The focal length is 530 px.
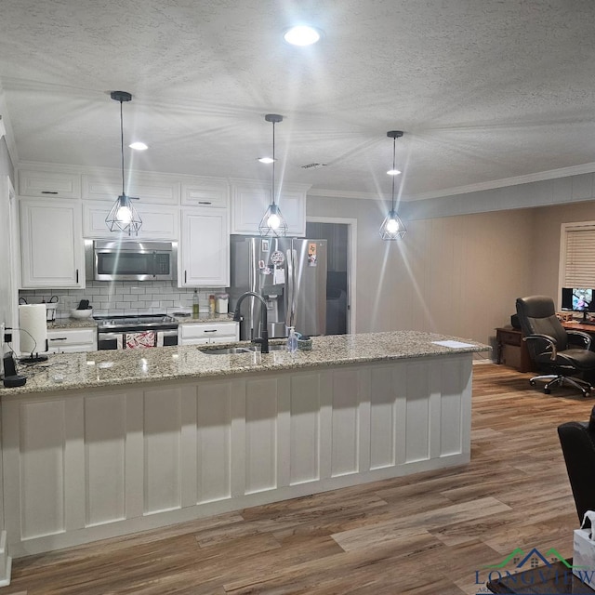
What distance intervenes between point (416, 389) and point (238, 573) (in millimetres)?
1690

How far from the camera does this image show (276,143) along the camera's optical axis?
410cm

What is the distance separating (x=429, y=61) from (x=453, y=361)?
2002 mm

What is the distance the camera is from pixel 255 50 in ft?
7.71

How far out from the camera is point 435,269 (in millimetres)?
7355

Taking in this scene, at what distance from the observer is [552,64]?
2484 mm

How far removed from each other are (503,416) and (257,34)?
4.11 metres

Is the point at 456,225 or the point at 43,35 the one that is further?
the point at 456,225

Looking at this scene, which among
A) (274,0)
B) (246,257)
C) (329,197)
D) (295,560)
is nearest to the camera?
(274,0)

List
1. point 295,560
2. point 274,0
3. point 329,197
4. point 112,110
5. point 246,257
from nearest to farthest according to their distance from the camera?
point 274,0 < point 295,560 < point 112,110 < point 246,257 < point 329,197

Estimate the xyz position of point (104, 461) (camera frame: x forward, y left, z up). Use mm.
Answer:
(2686, 986, -839)

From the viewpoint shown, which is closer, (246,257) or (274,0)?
(274,0)

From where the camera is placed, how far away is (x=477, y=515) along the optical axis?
296 centimetres

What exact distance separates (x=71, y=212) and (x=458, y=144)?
3.59 metres

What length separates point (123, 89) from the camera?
2.85 meters

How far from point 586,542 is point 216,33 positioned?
218cm

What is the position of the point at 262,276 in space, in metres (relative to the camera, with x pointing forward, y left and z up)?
(5.73, 0.38, 0.23)

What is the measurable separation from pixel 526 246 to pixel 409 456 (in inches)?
210

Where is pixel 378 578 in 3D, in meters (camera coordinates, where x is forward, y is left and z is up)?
(2.37, -0.37, -1.27)

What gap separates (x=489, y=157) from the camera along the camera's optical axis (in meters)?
4.62

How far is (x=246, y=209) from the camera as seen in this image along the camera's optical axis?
5836 mm

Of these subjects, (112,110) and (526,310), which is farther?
(526,310)

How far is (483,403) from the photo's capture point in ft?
17.6
